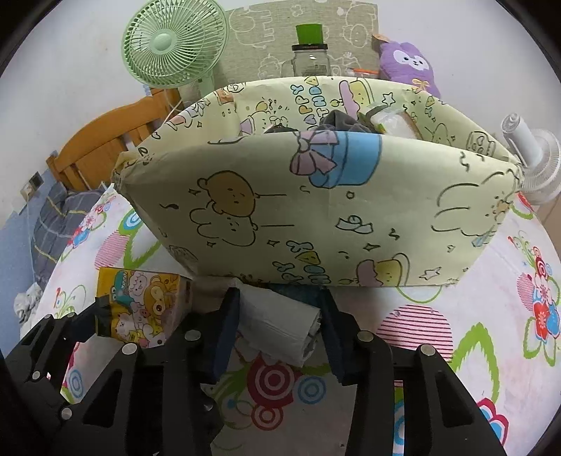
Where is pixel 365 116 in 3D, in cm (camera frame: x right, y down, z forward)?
(6.7, -9.6, 13.9)

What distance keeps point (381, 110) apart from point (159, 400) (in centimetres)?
21.2

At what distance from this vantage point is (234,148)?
64mm

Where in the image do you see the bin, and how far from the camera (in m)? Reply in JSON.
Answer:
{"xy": [316, 218], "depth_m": 0.084}

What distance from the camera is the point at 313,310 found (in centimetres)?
10.3

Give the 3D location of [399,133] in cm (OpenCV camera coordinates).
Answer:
(7.7, -6.9, 11.1)

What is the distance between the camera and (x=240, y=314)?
0.367ft

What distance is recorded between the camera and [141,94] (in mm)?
461

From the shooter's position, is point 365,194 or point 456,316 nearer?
point 365,194

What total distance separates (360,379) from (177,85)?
0.486m

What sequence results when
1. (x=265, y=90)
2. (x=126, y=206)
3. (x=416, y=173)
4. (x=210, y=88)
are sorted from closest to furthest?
(x=416, y=173)
(x=265, y=90)
(x=126, y=206)
(x=210, y=88)

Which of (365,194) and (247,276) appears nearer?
(365,194)

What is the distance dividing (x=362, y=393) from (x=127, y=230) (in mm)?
261

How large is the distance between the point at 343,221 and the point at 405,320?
3.25 inches

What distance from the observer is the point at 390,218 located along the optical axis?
0.076 metres

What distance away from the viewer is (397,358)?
65 mm

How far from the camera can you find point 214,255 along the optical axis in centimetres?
11.3

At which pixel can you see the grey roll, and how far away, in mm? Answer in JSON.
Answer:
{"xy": [281, 324], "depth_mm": 101}

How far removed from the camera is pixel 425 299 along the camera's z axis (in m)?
0.116
